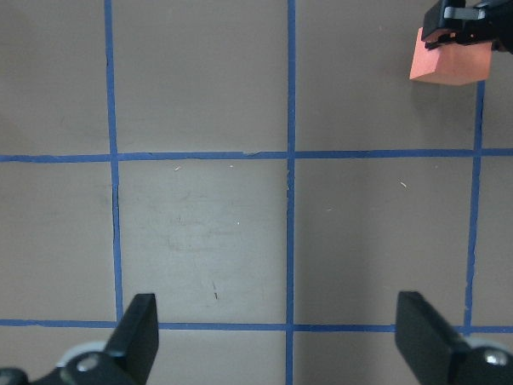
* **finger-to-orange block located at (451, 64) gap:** 393 mm
